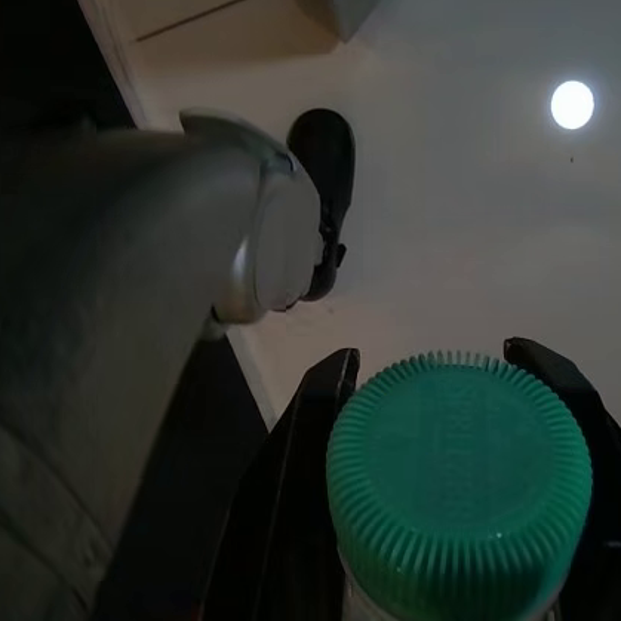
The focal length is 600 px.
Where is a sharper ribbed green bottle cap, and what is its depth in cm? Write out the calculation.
Position in the image: (461, 469)
Edges: (328, 486), (590, 486)
Size in the image = 590 − 328 = 262 px
Actual size ≈ 3.0 cm
Depth = focal length × actual size ÷ size in the image = 600 × 3.0 ÷ 262 = 6.9 cm
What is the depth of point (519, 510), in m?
0.063
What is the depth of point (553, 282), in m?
0.634
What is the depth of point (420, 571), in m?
0.060
